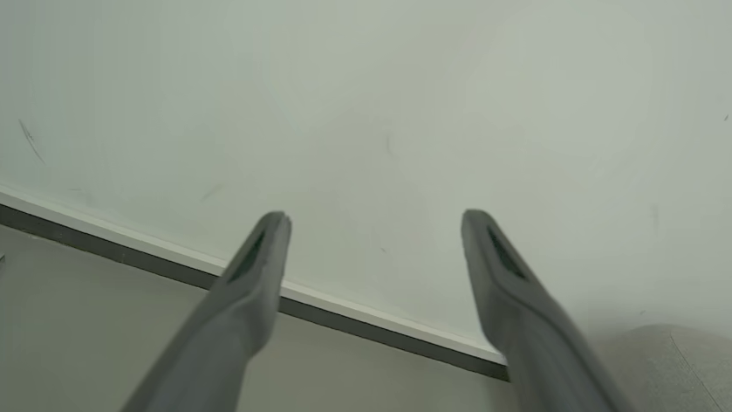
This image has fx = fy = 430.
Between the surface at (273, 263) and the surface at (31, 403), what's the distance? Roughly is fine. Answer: About 59 centimetres, straight-line.
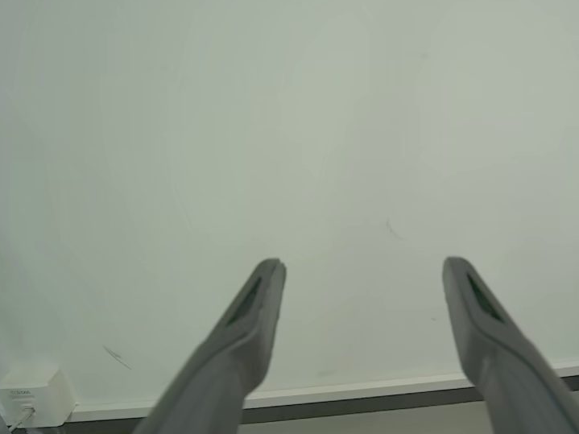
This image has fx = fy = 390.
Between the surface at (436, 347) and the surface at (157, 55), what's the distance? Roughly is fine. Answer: About 62 centimetres, straight-line.
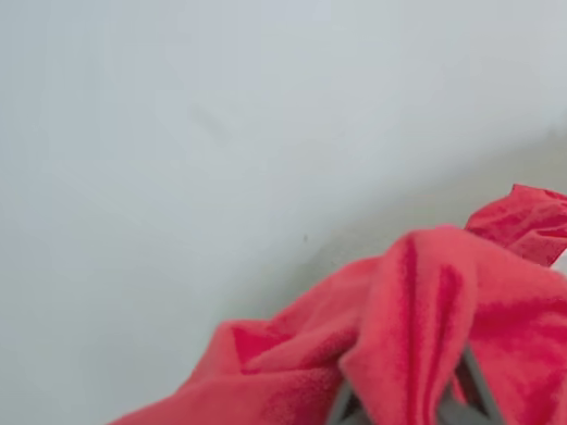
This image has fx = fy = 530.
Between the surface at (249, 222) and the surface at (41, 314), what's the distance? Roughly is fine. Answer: About 23 centimetres, straight-line.
